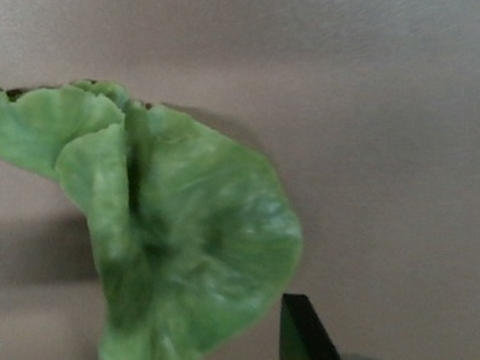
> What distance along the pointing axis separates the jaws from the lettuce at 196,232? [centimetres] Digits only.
2.4
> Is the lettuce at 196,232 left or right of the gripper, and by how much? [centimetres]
right: 1.9
